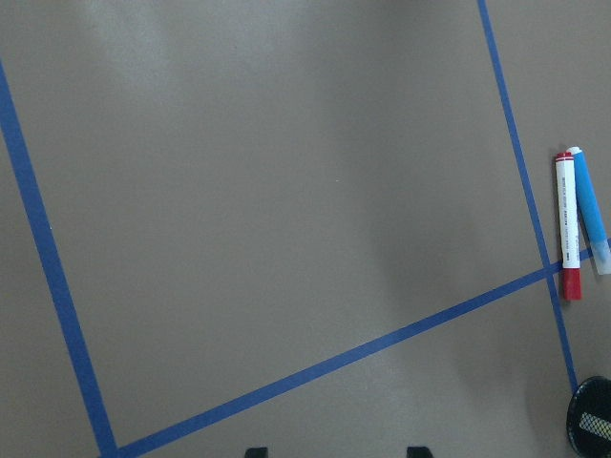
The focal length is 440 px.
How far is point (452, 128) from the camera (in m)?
0.390
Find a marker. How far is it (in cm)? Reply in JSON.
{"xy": [565, 164], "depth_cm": 42.7}
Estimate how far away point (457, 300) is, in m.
0.384
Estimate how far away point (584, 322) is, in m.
0.445
